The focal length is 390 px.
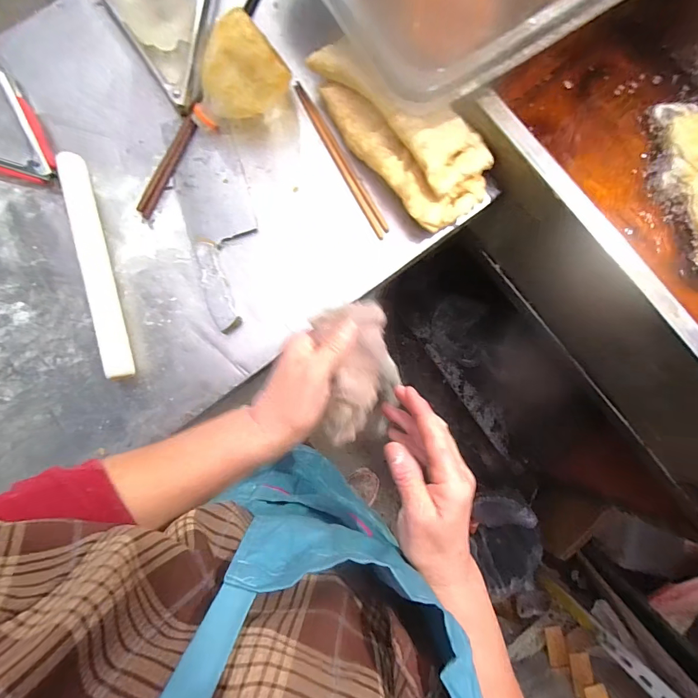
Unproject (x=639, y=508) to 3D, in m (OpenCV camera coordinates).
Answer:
(0.565, 0.309, 0.756)

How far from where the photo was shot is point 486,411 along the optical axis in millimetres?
1103

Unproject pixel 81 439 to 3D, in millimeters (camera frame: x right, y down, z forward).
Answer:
(-313, 107, 456)

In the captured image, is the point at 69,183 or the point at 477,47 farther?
the point at 69,183

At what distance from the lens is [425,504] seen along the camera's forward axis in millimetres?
291

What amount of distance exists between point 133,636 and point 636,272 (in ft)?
1.686

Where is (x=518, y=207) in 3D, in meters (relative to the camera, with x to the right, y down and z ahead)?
(0.217, -0.180, 0.496)

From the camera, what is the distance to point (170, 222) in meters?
0.500

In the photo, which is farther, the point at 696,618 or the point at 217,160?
the point at 696,618

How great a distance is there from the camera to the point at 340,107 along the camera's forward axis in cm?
47.4

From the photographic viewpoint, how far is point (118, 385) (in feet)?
1.526

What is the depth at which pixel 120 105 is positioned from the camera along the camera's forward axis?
52.1 cm

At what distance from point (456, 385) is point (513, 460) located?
26.5 cm

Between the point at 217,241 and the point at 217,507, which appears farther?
the point at 217,241

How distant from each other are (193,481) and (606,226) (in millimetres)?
472

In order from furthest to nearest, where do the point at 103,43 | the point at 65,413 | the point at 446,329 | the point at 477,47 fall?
the point at 446,329, the point at 103,43, the point at 65,413, the point at 477,47

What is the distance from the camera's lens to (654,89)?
1.884ft

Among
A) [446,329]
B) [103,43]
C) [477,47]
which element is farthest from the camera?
[446,329]

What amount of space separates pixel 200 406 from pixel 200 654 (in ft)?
1.046

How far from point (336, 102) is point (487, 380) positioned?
0.842 metres

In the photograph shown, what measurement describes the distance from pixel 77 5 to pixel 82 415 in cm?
56.2

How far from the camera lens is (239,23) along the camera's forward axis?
0.417 m

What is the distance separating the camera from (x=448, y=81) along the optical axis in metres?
0.409
